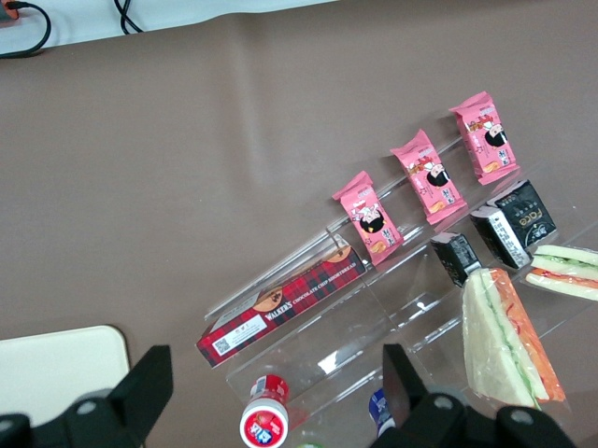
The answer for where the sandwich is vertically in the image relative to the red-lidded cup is up.
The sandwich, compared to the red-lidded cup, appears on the right side in the image.
